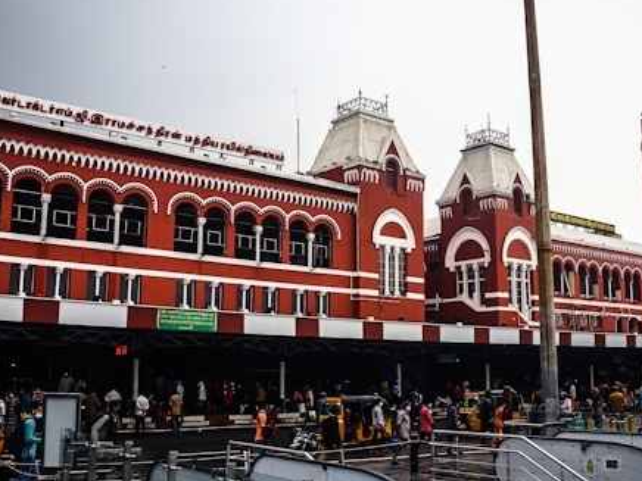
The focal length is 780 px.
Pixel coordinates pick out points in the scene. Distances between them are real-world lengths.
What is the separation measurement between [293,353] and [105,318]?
957 centimetres

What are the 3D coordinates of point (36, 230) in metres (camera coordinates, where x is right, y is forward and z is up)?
(-11.50, 31.91, 0.42)

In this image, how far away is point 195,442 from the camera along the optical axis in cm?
2558

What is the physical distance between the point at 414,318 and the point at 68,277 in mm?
19532

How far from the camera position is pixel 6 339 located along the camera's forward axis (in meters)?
26.1

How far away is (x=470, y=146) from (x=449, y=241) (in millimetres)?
6574

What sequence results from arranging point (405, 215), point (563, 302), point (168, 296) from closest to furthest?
point (168, 296) → point (405, 215) → point (563, 302)

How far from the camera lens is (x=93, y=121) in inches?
1345

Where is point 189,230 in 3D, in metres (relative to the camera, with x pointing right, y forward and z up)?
(-6.08, 36.22, 0.48)

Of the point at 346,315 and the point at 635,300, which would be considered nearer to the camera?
the point at 346,315

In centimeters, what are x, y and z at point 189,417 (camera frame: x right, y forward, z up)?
(-520, 3106, -699)

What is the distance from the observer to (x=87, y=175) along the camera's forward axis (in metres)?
33.2

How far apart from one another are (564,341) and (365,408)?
20.1m

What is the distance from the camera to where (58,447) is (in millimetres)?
15369

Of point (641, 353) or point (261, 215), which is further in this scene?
point (641, 353)

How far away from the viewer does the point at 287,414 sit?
3338cm

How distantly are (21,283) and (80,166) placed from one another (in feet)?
17.8

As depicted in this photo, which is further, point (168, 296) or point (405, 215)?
point (405, 215)

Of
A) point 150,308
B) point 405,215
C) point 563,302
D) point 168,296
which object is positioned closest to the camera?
point 150,308

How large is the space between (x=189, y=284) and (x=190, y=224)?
9.40 feet

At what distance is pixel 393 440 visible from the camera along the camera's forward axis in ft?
78.7

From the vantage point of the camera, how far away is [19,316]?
26119mm

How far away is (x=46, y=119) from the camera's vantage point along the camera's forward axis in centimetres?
3267
